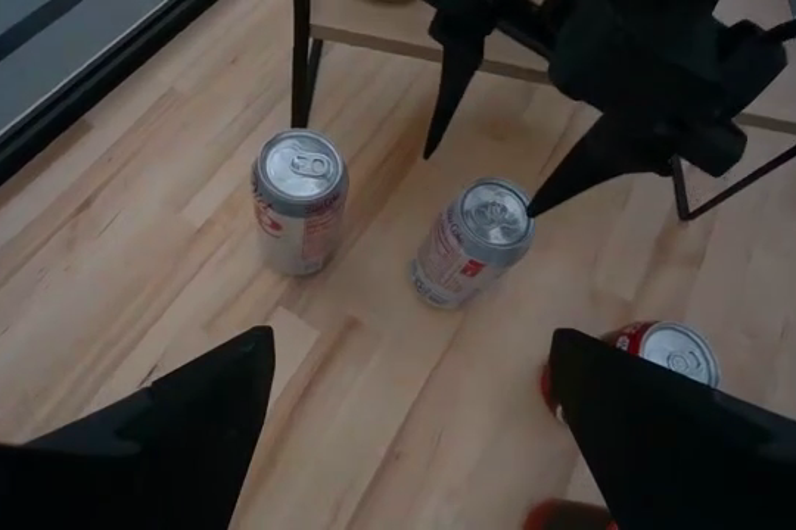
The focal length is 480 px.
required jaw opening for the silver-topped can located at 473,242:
5.8 centimeters
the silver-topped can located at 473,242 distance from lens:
30.8 centimeters
